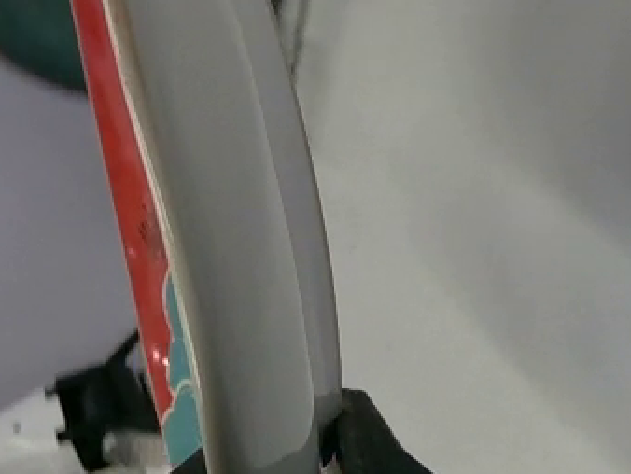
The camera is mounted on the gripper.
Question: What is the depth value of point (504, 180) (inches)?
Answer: about 13.2 in

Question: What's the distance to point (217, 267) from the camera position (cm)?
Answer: about 7.1 cm

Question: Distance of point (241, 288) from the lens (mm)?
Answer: about 72 mm

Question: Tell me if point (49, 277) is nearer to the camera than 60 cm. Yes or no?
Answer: no

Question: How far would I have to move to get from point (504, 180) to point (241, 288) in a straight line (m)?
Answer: about 0.281 m

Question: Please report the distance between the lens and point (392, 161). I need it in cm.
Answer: about 41.5 cm

